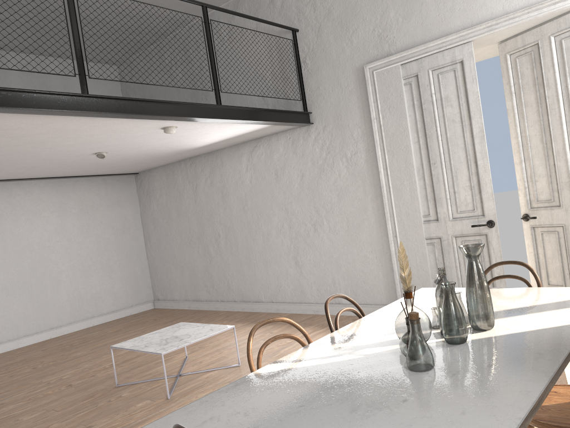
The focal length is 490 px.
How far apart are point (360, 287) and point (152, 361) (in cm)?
258

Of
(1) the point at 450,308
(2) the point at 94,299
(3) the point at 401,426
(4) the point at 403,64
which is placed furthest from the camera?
(2) the point at 94,299

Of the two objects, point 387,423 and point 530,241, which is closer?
point 387,423

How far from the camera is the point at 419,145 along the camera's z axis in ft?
17.7

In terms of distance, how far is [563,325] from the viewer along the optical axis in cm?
211

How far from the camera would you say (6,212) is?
7.31 m

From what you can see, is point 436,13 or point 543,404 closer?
point 543,404

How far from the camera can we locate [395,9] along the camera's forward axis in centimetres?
536

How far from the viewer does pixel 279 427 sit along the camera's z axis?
5.06 ft

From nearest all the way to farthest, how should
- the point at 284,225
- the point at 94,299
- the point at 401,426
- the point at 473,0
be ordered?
the point at 401,426
the point at 473,0
the point at 284,225
the point at 94,299

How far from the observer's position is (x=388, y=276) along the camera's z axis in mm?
5792

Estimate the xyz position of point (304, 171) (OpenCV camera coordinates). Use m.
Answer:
(0.26, -0.60, 6.42)

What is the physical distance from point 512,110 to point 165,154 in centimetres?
453

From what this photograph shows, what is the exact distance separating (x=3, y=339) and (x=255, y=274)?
374 cm

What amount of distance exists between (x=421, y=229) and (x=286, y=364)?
12.1 feet

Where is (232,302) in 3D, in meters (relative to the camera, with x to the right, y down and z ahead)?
(-0.81, 1.29, 7.61)

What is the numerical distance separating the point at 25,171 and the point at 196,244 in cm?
268

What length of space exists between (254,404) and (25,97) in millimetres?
3059

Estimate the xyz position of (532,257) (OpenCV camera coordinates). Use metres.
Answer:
(2.56, 0.40, 5.11)

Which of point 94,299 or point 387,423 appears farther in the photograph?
point 94,299

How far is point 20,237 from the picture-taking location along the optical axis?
24.3 ft

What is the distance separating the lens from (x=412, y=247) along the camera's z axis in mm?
5550

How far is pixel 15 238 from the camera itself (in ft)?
24.2
